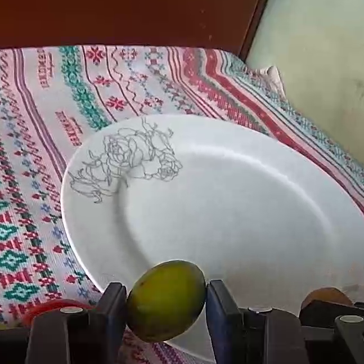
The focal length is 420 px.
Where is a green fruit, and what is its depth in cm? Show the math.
Location: (167, 299)
Edges: (134, 333), (199, 268)
Size in the image = sqrt((199 - 134)**2 + (333 - 268)**2) = 92 px
Actual size ~ 3.3 cm
Distance from the camera = focal length * actual size / size in the image = 420 * 3.3 / 92 = 15.1 cm
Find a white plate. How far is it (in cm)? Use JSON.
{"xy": [241, 196], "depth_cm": 27.6}
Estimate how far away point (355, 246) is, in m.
0.26
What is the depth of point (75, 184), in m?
0.23
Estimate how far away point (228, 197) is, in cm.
27.3
